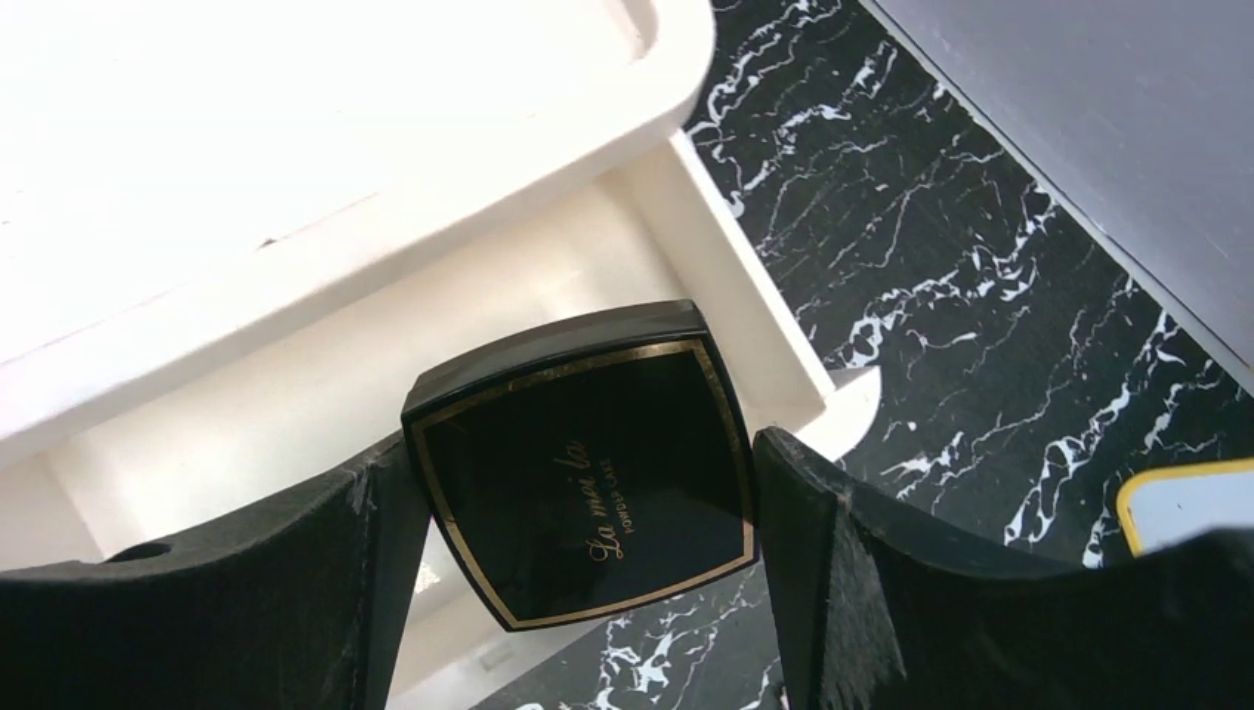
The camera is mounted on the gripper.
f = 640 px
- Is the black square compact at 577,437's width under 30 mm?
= No
